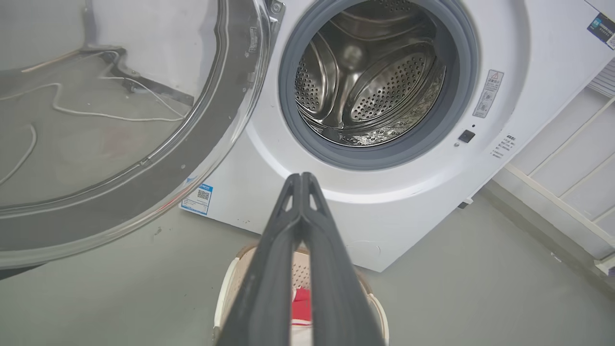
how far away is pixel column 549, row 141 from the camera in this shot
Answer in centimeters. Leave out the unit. 141.3
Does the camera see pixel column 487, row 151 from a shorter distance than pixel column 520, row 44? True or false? False
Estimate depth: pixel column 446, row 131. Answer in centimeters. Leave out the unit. 45.0
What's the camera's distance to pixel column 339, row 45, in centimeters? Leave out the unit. 72.5
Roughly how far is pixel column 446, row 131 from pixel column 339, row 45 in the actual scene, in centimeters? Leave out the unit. 44.5
